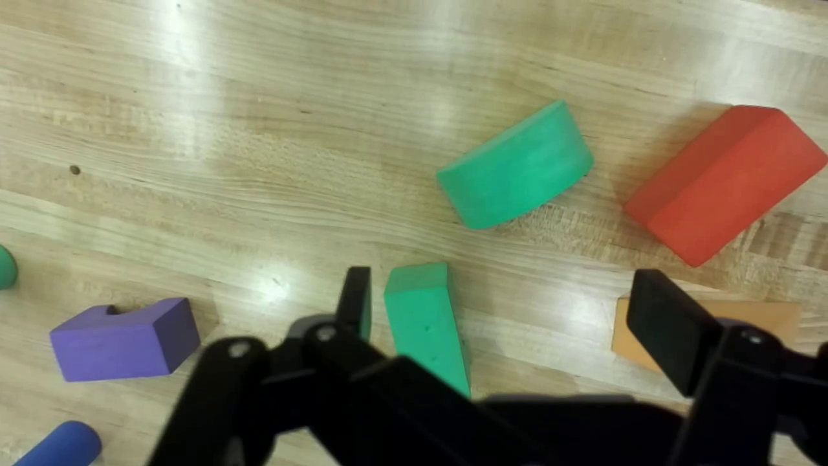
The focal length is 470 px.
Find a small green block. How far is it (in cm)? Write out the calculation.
Pixel: (425, 326)
Edges: (393, 340), (457, 327)
Span in the image = √((457 - 393)² + (340 - 327)²) = 65 px
Actual span ≈ 3.7 cm
Depth = focal length · actual span / span in the image = 470 · 3.7 / 65 = 26.8 cm
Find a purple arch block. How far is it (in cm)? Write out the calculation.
Pixel: (123, 343)
Edges: (122, 313), (129, 378)
Span in the image = √((129 - 122)² + (378 - 313)²) = 65 px
Actual span ≈ 4.1 cm
Depth = focal length · actual span / span in the image = 470 · 4.1 / 65 = 29.6 cm
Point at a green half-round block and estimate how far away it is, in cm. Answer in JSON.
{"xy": [517, 167], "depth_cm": 23.1}
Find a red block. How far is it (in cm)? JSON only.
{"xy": [731, 184], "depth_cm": 22.4}
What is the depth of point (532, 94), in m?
0.260
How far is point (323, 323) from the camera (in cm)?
11.7
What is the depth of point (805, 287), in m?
0.275
